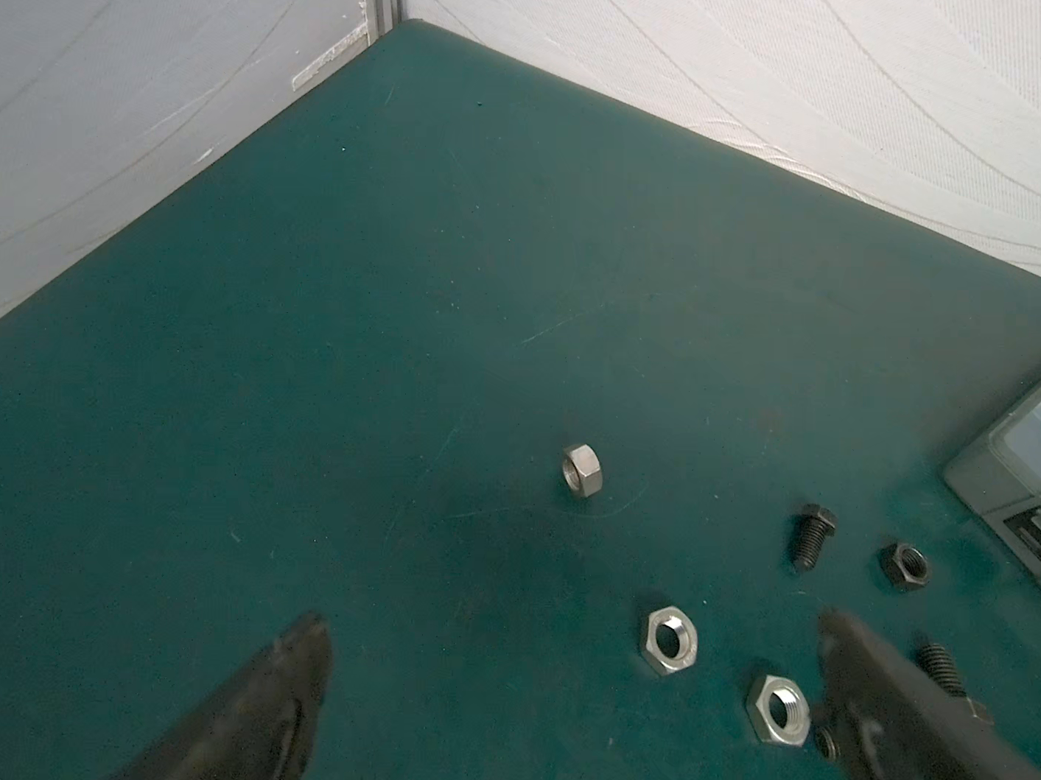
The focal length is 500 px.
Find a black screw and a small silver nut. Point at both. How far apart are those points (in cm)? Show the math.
Black screw: at (818, 518), depth ≈ 27.0 cm
Small silver nut: at (665, 619), depth ≈ 22.9 cm
Difference in the image plane ≈ 9.6 cm
Depth difference = 27.0 - 22.9 = 4.1 cm
Straight-line distance = sqrt(difference in the image plane^2 + depth difference^2) = sqrt(9.6^2 + 4.1^2) = 10.4 cm
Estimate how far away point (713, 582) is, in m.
0.253
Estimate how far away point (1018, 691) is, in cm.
25.2
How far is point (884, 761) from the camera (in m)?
0.076
